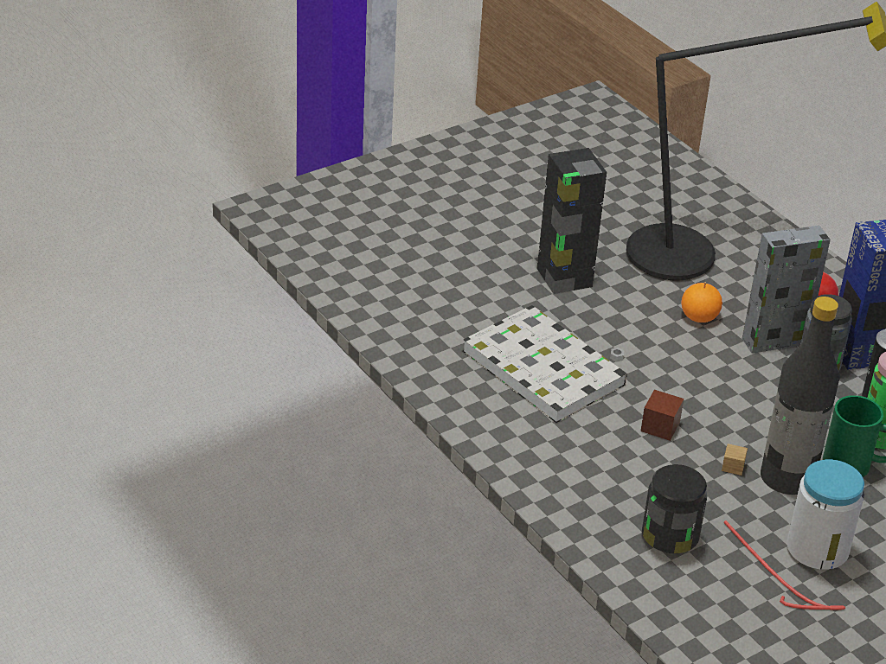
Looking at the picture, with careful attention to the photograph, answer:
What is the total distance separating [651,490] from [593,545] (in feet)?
0.36

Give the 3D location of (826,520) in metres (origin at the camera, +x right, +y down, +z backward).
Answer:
(0.490, 0.240, -2.377)

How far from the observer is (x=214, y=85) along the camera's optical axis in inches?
192.46

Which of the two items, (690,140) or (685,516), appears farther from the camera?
(690,140)

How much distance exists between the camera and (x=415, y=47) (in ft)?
16.71

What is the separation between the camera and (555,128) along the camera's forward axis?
3.26m

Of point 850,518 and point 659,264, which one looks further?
point 659,264

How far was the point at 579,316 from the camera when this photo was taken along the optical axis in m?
2.84

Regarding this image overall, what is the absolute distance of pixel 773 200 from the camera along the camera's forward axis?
4.59m

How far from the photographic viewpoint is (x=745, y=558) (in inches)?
96.34

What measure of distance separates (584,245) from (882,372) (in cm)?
51.4

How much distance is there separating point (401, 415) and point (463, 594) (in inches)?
20.54

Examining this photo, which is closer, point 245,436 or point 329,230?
point 329,230

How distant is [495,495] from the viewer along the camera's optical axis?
8.300 ft

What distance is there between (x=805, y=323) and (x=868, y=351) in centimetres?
10.1

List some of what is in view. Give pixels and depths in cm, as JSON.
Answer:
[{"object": "block", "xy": [662, 415], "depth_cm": 260.4}, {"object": "book", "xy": [544, 363], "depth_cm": 271.1}]

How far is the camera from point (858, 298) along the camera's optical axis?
270.6 centimetres

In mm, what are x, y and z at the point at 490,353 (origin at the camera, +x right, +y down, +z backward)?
(69, 31, -2723)
